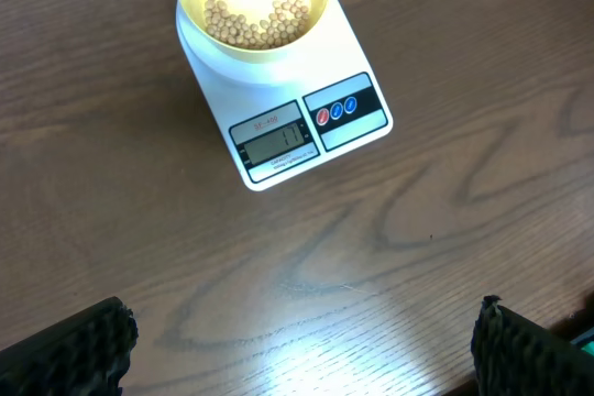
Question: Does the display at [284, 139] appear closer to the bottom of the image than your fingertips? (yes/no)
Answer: No.

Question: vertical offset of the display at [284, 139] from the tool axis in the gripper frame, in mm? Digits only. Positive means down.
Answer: 22

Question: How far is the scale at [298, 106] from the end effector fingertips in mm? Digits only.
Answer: 258

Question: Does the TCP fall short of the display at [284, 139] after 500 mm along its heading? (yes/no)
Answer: No.

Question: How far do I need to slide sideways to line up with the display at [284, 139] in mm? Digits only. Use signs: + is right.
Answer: -21

